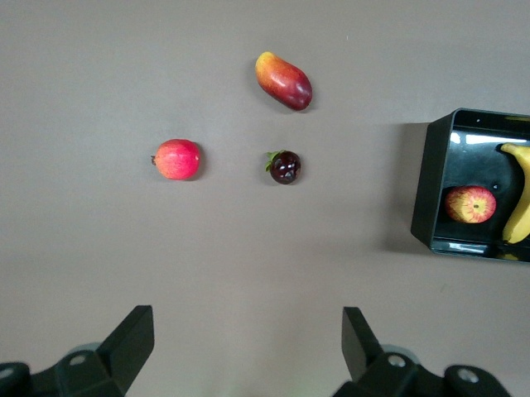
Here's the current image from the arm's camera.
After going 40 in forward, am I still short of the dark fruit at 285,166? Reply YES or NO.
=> NO
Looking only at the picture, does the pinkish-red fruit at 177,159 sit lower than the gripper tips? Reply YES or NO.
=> NO.
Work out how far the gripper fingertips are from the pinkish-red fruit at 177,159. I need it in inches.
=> Looks like 17.6 in.
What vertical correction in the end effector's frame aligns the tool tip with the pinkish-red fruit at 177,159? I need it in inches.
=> Shift 4.0 in up.
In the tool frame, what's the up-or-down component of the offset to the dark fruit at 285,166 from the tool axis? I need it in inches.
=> 3.5 in up in the tool frame.
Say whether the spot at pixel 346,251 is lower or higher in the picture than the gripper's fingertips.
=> The spot at pixel 346,251 is higher in the picture.
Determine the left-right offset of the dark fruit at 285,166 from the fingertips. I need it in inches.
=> Roughly 1.6 in right.
